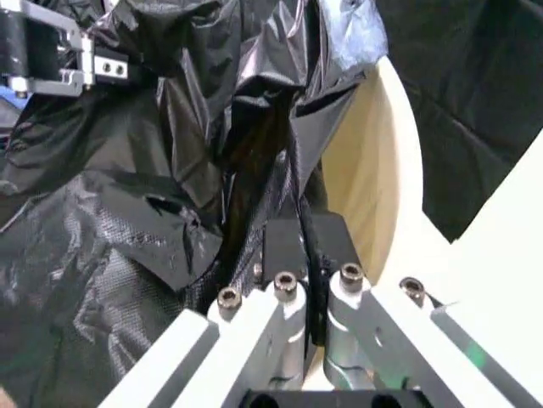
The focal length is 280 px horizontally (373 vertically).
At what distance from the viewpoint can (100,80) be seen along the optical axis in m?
0.217

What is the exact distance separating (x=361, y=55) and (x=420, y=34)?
229 millimetres

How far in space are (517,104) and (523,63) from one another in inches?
1.29

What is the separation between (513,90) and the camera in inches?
11.86

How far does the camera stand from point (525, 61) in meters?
0.288

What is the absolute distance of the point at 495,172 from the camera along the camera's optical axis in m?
0.337

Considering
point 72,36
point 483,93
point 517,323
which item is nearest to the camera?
point 72,36

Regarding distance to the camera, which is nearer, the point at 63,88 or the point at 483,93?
the point at 63,88

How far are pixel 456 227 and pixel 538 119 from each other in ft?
0.439

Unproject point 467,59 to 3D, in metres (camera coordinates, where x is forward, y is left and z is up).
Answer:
(0.321, -0.235, 0.130)

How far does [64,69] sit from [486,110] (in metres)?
0.423

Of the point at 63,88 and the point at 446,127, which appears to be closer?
the point at 63,88

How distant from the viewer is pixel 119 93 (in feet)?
0.778

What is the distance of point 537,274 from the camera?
40.3cm

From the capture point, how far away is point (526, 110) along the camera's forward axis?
299mm

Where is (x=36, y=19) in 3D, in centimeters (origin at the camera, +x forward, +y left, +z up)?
(15.9, 13.4, 8.1)

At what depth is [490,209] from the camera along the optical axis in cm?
40.4
